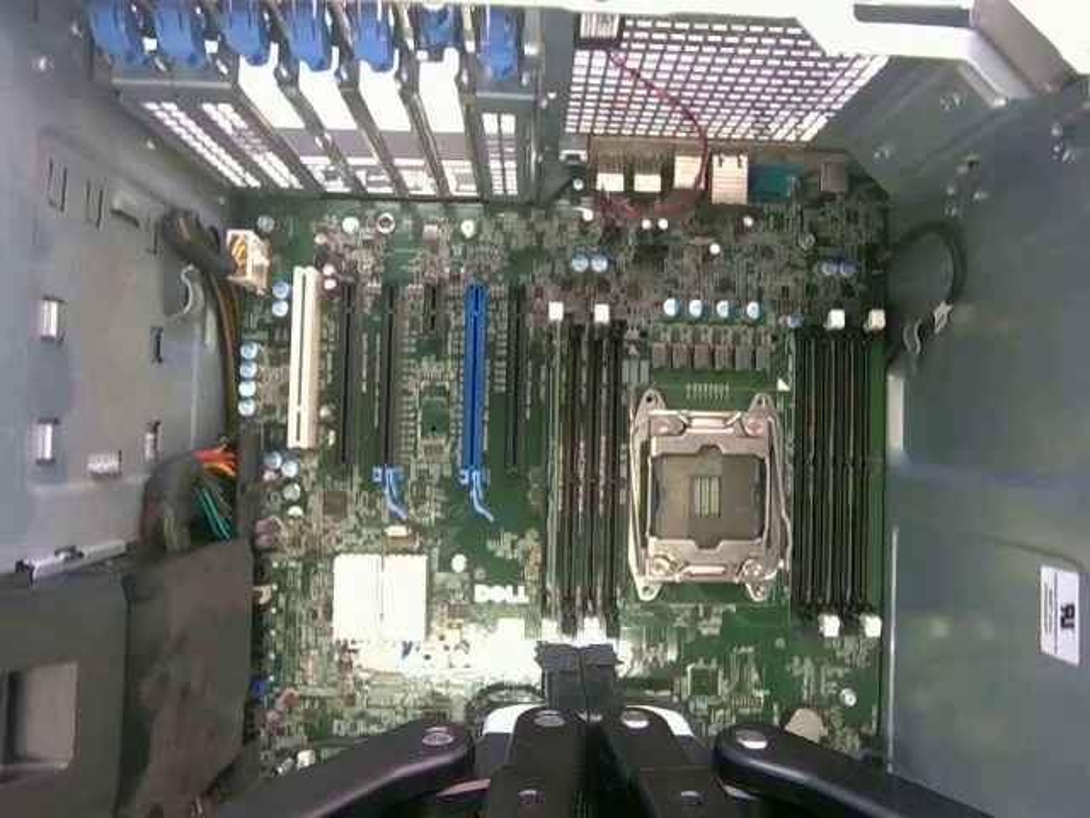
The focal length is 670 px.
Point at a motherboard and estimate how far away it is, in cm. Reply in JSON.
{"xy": [513, 564], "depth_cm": 33.5}
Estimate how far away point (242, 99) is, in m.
0.237
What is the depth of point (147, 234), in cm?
26.4
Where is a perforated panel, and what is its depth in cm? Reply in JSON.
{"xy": [750, 79], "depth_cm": 25.3}
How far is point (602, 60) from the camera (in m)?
0.243
